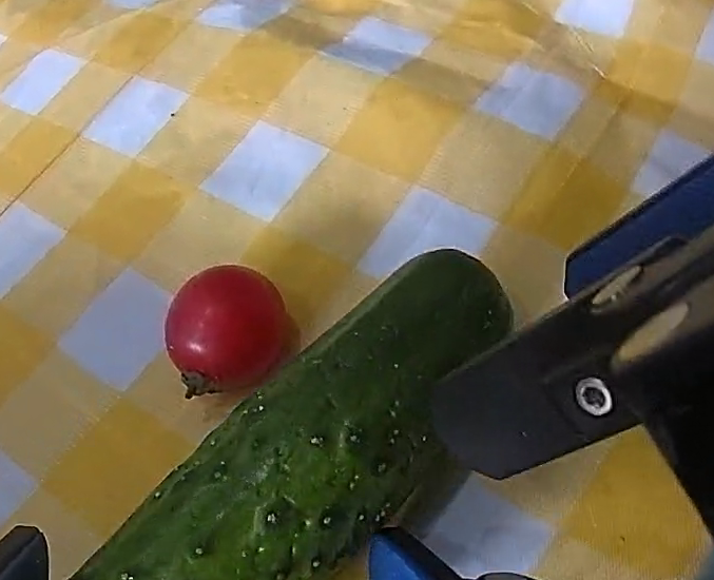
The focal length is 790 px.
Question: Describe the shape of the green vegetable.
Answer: It is long and roughly cylindrical, with a rounded end.

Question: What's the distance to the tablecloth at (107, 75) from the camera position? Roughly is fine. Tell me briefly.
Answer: About 11 inches.

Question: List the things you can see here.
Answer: A cucumber, a small round red fruit or vegetable, a checked cloth and parts of a gripper.

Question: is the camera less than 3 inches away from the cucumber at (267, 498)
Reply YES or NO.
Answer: NO

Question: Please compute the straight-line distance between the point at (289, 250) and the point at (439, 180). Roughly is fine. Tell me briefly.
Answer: About 2 inches apart.

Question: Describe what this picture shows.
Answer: A bumpy green cucumber lies beside a small, round red item on a yellow-and-white checked cloth, with black and blue gripper parts reaching in from the edges.

